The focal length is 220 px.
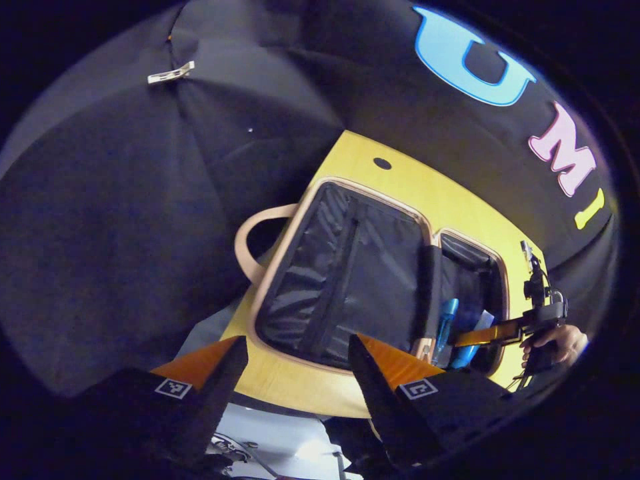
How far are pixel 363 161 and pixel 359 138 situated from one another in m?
0.144

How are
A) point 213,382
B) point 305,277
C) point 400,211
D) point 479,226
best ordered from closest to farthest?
point 213,382, point 305,277, point 400,211, point 479,226

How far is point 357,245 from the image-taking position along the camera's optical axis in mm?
351

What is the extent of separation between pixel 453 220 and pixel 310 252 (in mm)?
467

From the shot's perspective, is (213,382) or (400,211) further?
(400,211)

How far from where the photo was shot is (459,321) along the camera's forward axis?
0.338 meters

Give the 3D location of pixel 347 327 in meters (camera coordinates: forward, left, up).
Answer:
(0.281, -0.041, -0.138)

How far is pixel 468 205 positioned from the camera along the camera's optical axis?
1.973 ft

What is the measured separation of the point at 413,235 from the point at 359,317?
20.9 centimetres

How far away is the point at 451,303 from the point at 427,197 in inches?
13.84

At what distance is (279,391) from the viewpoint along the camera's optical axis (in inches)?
9.21

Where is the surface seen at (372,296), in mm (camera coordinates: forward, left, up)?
(312, -80, -96)

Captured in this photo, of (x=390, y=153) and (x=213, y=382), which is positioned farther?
(x=390, y=153)

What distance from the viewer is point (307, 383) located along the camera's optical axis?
250mm

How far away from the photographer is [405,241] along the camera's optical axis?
379 mm

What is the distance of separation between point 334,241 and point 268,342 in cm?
19.8

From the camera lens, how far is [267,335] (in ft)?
0.811

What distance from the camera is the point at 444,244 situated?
1.293 ft

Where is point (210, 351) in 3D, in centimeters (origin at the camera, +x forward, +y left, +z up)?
(10.0, 6.4, -7.6)

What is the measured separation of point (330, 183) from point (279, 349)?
0.322 m

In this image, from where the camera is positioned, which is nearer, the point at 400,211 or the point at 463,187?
the point at 400,211

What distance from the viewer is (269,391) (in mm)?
231

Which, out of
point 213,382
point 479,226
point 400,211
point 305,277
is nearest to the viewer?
point 213,382
